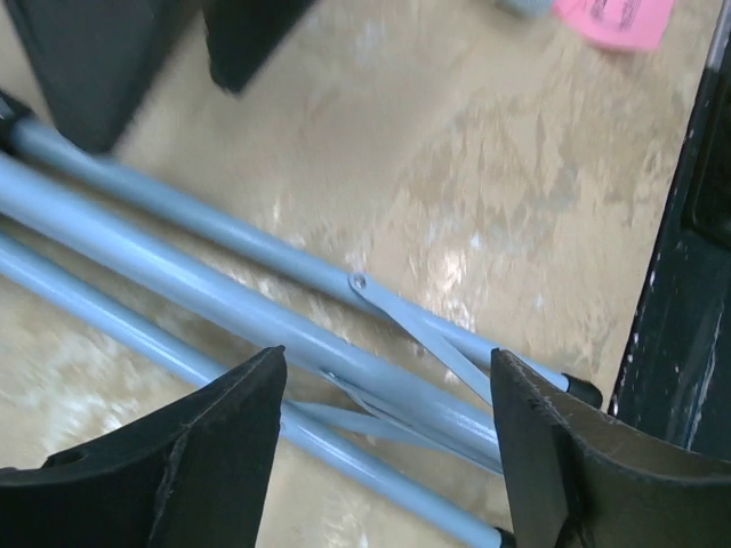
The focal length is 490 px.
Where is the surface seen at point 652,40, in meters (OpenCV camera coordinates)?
(0.197, -0.161, 0.318)

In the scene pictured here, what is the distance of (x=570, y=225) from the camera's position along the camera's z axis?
29.8cm

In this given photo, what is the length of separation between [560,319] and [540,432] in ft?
0.720

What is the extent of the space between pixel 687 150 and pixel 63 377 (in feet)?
1.300

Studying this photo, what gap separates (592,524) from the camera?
6.4cm

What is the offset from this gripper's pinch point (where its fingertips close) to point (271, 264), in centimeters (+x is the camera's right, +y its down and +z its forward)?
(-5.0, -3.0, 8.8)

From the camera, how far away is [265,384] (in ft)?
0.422

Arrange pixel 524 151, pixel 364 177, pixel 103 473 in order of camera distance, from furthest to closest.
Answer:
pixel 524 151 > pixel 364 177 > pixel 103 473

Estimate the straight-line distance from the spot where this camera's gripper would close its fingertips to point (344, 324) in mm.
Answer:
109

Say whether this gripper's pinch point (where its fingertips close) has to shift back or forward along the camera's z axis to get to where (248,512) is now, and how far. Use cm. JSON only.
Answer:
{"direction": "back", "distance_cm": 3.2}

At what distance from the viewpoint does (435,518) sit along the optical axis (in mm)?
240

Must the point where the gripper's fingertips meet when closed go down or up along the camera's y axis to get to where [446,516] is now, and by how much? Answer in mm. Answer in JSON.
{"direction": "down", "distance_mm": 96}

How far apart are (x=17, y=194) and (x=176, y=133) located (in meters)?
0.082

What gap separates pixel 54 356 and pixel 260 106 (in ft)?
0.490

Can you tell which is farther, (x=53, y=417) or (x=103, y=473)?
(x=53, y=417)

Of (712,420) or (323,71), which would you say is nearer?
(323,71)

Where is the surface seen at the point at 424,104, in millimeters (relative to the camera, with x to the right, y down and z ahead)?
(34, -97, 281)

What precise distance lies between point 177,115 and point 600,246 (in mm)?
254

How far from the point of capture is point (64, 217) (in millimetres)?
182

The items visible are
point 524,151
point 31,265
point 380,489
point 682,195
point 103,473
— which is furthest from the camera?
point 682,195

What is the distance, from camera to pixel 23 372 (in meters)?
0.220

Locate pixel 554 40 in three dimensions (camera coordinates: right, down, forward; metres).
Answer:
(0.124, -0.153, 0.310)

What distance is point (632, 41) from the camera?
0.321m

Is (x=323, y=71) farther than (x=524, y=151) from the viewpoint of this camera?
No

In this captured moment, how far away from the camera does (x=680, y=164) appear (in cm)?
32.6

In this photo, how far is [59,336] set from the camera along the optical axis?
225 millimetres
